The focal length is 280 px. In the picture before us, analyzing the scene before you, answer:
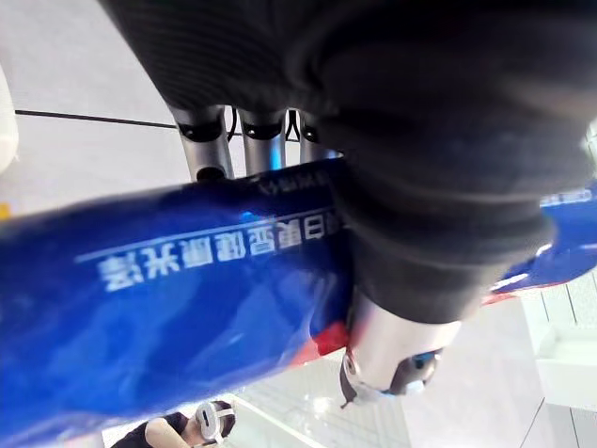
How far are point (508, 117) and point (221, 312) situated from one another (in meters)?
0.071

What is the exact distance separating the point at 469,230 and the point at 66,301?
0.084 meters

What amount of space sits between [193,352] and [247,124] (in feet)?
0.273

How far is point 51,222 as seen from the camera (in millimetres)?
70

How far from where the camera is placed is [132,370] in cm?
6.6

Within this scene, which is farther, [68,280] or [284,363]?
[284,363]

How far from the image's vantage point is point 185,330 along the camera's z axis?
6.8 cm

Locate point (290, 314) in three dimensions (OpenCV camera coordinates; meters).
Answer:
(-0.002, 0.025, 0.078)

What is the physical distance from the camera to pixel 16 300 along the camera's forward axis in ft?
0.197

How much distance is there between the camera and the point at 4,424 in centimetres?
6.1

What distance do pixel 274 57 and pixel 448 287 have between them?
0.203 ft

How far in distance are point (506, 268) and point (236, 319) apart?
6.5cm

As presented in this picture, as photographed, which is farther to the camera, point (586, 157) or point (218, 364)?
point (218, 364)

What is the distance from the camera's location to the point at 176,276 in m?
0.067

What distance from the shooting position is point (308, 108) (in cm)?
7.1

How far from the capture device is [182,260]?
0.068m

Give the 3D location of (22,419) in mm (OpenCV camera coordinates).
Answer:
(-61, 43, 62)

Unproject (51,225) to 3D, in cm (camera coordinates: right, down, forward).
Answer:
(-5.8, 0.0, 6.9)

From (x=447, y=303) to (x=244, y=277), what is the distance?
0.160 feet

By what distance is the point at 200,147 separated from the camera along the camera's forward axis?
11.2cm
